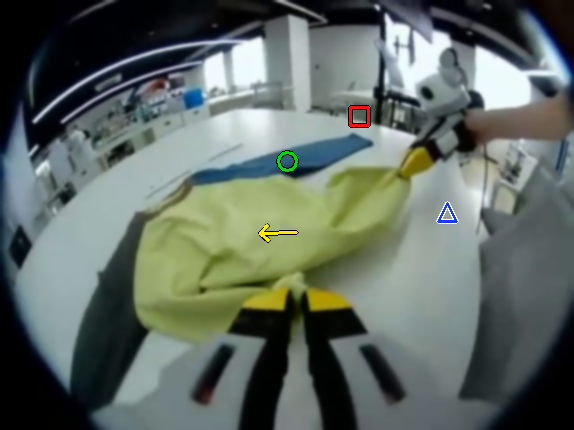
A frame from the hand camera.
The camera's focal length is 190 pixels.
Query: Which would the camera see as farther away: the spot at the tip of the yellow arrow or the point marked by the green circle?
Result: The point marked by the green circle, by depth.
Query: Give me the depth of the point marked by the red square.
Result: It's about 2172 mm away.
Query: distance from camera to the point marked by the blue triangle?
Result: The depth is 239 mm.
